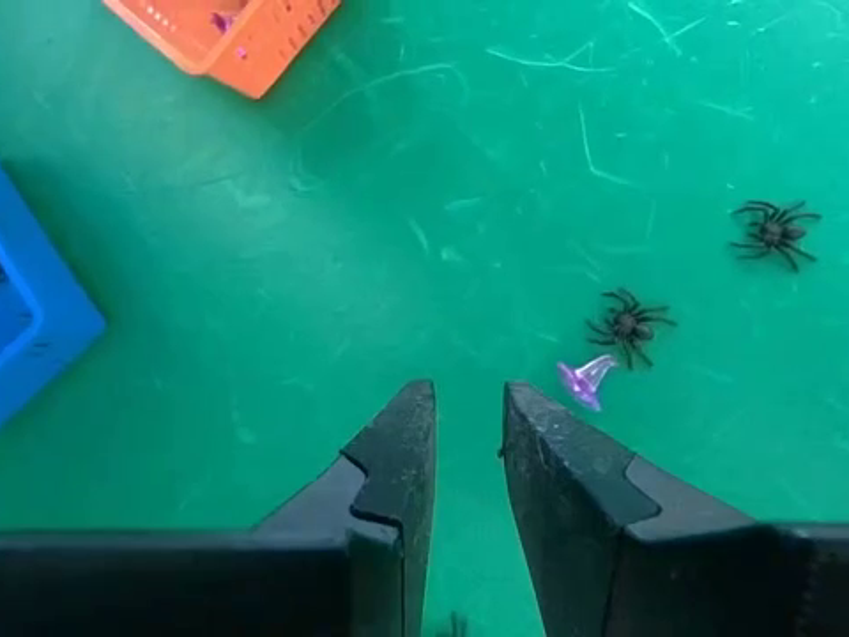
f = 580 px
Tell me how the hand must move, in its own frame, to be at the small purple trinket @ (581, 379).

Right 53 millimetres, then down 51 millimetres, then forward 117 millimetres.

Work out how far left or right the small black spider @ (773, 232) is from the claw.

Right 128 millimetres.

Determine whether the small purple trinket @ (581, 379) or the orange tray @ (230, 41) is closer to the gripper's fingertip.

The small purple trinket.

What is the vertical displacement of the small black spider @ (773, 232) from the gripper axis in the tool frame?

Up 7 millimetres.

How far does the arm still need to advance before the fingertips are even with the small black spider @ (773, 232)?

Around 130 millimetres.

